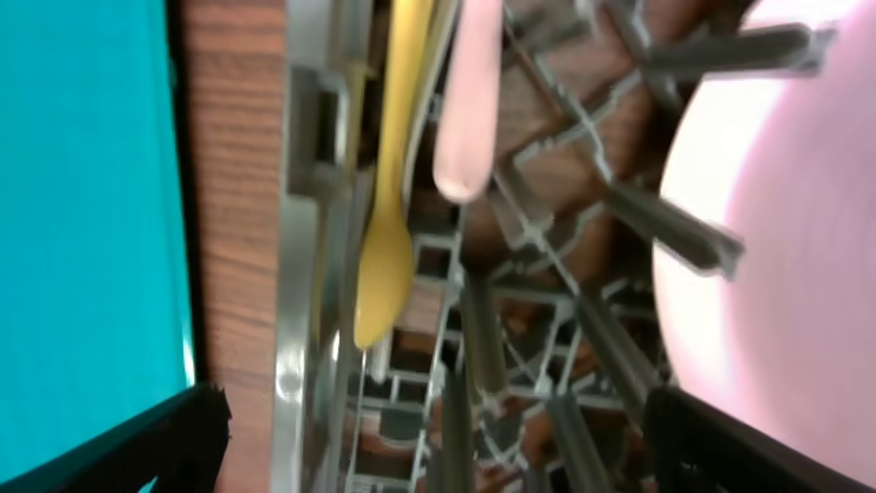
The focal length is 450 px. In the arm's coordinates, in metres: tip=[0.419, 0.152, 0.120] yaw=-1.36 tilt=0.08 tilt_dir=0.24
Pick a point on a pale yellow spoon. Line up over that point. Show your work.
Pale yellow spoon: pixel (388, 248)
Going straight down, the gripper lands at: (435, 250)
Error right in the image ≈ -0.016 m
Error up in the image ≈ 0.010 m
Image right, in the arm's axes = (cos(yaw), sin(yaw)) = (cos(-1.36), sin(-1.36)) = (0.209, -0.978)
Image up, in the arm's axes = (-sin(yaw), cos(yaw)) = (0.978, 0.209)
Move = error right × image right + error up × image up = -0.016 × (0.209, -0.978) + 0.010 × (0.978, 0.209) = (0.006, 0.018) m
Goal = tip + move = (0.419, 0.152) + (0.006, 0.018) = (0.425, 0.170) m
Length of the move = √(0.006² + 0.018²) = 0.019 m
Lined up to begin with (within 0.02 m)? 0.019 < 0.02, so yes
